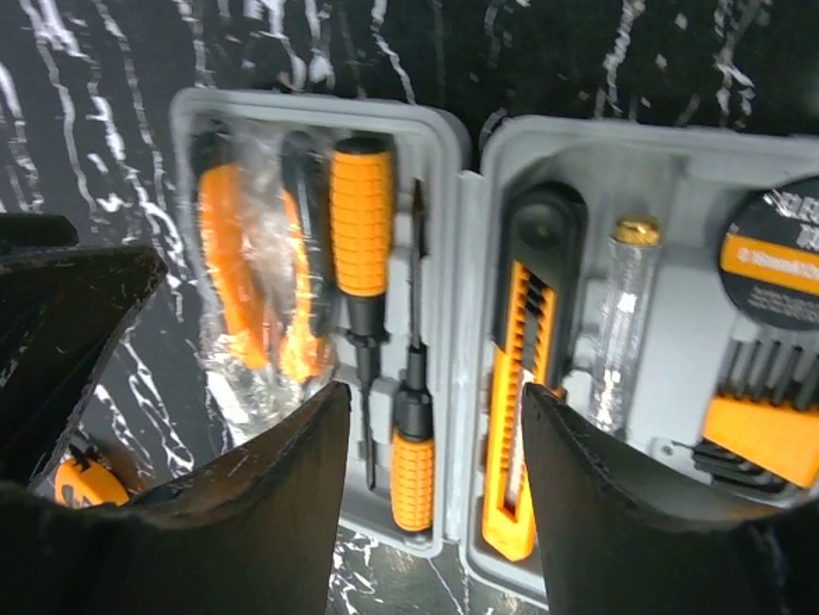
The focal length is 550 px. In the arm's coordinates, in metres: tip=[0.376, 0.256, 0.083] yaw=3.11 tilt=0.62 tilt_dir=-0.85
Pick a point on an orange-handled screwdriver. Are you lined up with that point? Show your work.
Orange-handled screwdriver: at (412, 440)
Where the gripper would land, going straight down: (502, 329)
Offset right in the image ≈ -0.038 m
Offset up in the image ≈ -0.059 m
Image right, in the arm's axes = (cos(yaw), sin(yaw)) = (cos(3.11), sin(3.11)) = (-1.000, 0.032)
Image up, in the arm's axes = (-sin(yaw), cos(yaw)) = (-0.032, -1.000)
Move = offset right × image right + offset up × image up = -0.038 × (-1.000, 0.032) + (-0.059) × (-0.032, -1.000) = (0.040, 0.058) m
New position = tip + move = (0.376, 0.256) + (0.040, 0.058) = (0.416, 0.314) m
Length of the move = √(0.040² + 0.058²) = 0.070 m
Lined up (within 0.02 m)? 0.070 ≥ 0.02, so no
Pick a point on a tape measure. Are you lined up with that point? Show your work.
Tape measure: at (804, 245)
Where the gripper would land, going straight down: (502, 329)
Offset right in the image ≈ 0.083 m
Offset up in the image ≈ 0.040 m
Image right, in the arm's axes = (cos(yaw), sin(yaw)) = (cos(3.11), sin(3.11)) = (-1.000, 0.032)
Image up, in the arm's axes = (-sin(yaw), cos(yaw)) = (-0.032, -1.000)
Move = offset right × image right + offset up × image up = 0.083 × (-1.000, 0.032) + 0.040 × (-0.032, -1.000) = (-0.084, -0.037) m
New position = tip + move = (0.376, 0.256) + (-0.084, -0.037) = (0.292, 0.219) m
Length of the move = √((-0.084)² + (-0.037)²) = 0.092 m
Lined up (within 0.02 m)? 0.092 ≥ 0.02, so no
